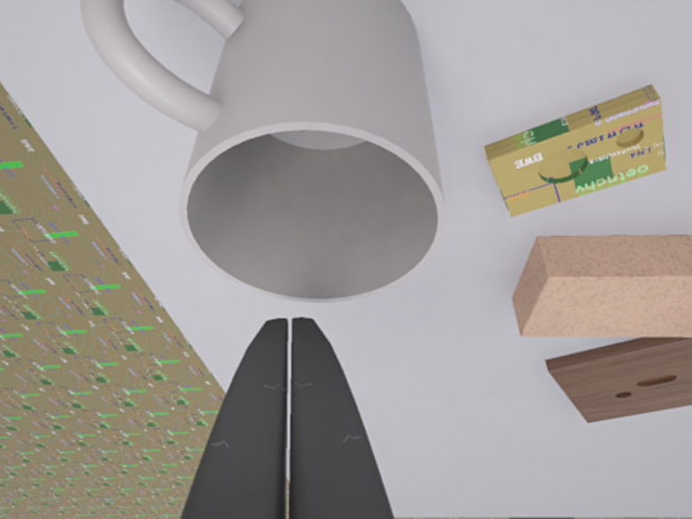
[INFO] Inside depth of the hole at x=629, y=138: 0.3 centimeters
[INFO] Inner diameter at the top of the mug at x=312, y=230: 6.9 centimeters
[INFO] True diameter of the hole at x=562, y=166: 2.0 centimeters
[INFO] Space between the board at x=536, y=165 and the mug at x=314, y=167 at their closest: 4.2 centimeters
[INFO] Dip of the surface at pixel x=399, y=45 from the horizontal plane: 89 deg
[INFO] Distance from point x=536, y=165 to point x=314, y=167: 9.4 centimeters
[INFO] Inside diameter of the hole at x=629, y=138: 1.0 centimeters
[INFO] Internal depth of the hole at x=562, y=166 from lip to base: 0.3 centimeters
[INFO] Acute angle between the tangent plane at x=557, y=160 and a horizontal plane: 0 deg
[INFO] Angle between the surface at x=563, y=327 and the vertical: 90 deg
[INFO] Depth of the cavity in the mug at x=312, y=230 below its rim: 7.5 centimeters
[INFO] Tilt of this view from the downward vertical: 52 deg
